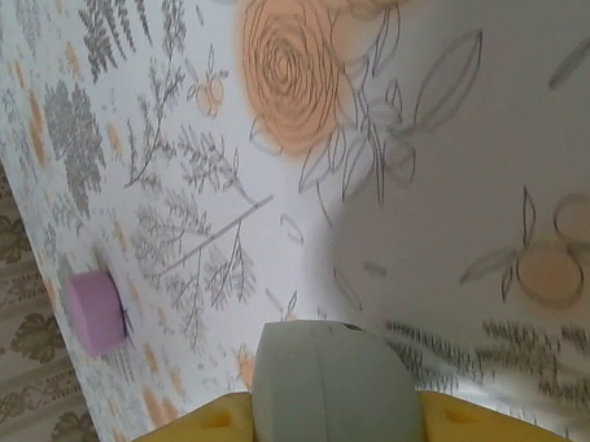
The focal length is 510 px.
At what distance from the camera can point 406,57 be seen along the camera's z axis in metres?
0.093

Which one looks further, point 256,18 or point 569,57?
point 256,18

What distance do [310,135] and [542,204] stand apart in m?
0.060

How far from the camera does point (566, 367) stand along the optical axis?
0.082 metres

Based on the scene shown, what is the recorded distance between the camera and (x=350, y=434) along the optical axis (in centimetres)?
7.6

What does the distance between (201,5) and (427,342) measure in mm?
113

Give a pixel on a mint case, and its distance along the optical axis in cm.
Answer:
[330,424], 7.7 cm

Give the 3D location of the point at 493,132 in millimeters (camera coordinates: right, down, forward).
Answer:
(33, -15, 82)

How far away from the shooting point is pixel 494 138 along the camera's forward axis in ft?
0.269

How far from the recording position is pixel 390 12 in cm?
9.3

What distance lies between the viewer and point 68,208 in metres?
0.392

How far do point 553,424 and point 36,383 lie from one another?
0.740 meters

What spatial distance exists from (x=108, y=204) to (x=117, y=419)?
0.281 meters

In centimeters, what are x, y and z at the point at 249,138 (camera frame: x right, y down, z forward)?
(-1.3, -2.4, 14.7)

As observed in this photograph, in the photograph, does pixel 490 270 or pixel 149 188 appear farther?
pixel 149 188

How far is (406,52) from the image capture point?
0.092 metres

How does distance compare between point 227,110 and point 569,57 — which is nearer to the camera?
point 569,57

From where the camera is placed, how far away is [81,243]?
0.388 m
